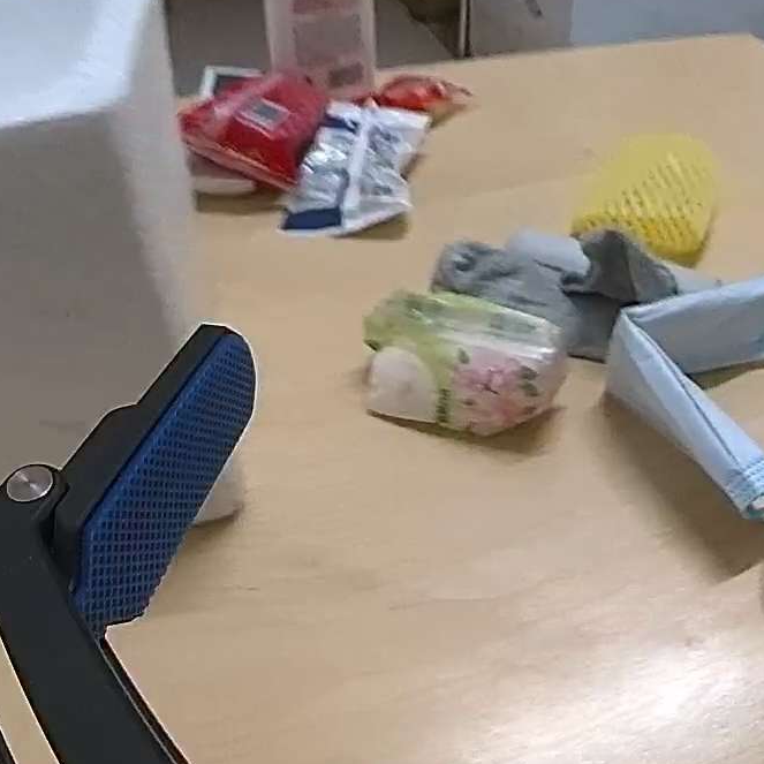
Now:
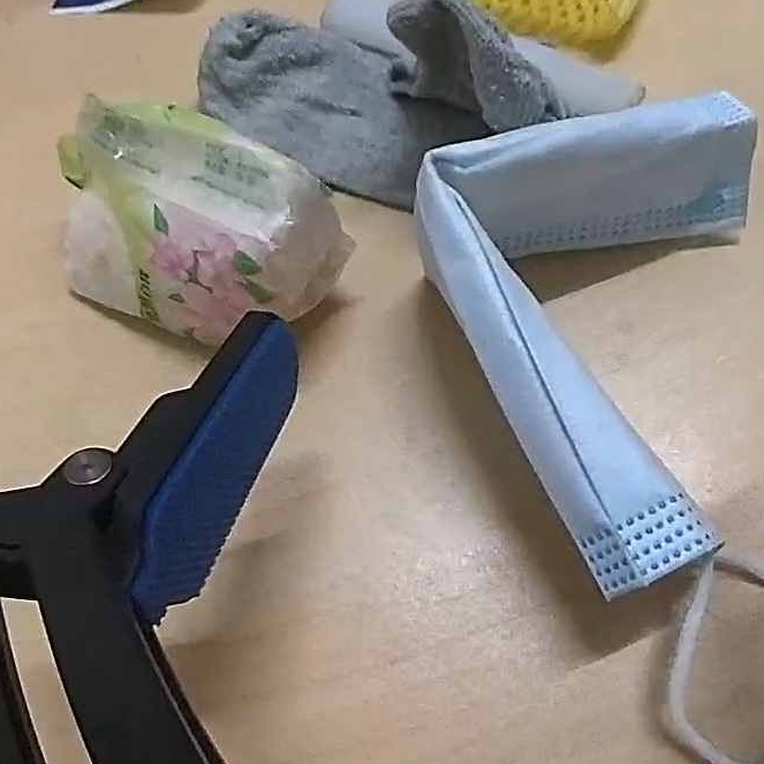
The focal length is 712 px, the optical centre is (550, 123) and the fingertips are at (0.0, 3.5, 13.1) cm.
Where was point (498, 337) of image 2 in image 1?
[674, 393]
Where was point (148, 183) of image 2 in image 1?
[452, 336]
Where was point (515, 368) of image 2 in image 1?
[684, 407]
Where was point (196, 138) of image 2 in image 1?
[480, 311]
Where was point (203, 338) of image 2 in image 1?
[479, 429]
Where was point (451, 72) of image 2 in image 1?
[610, 275]
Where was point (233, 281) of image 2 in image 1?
[516, 385]
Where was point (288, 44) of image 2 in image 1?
[495, 261]
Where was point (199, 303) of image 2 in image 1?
[487, 404]
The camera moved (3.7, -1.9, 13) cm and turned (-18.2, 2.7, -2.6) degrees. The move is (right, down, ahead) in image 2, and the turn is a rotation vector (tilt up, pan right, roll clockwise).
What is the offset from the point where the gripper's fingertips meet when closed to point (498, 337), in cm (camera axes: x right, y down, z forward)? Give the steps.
Same point in image 1: (674, 393)
Lens distortion: too large to triangulate
Depth ~ 11.7 cm
Right of the camera = (x - centre x) * depth / focal length = (498 - 550) * 11.7 / 712 = -0.9 cm
Down from the camera = (y - centre y) * depth / focal length = (337 - 123) * 11.7 / 712 = 3.5 cm
Offset = (right, down, depth) - fingertips = (-0.9, 3.5, 11.7) - (0.0, 3.5, 13.1) = (-0.9, 0.0, -1.4) cm
Would the fingertips close on that exact spot? yes
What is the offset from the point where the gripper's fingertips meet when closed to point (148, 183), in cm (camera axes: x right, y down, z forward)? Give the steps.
Same point in image 1: (452, 336)
Lens distortion: too large to triangulate
Depth ~ 13.8 cm
Right of the camera ~ -8.8 cm
Down from the camera ~ 1.3 cm
Offset = (right, down, depth) - fingertips = (-8.8, 1.3, 13.8) - (0.0, 3.5, 13.1) = (-8.8, -2.2, 0.7) cm
Would the fingertips close on that exact spot? no
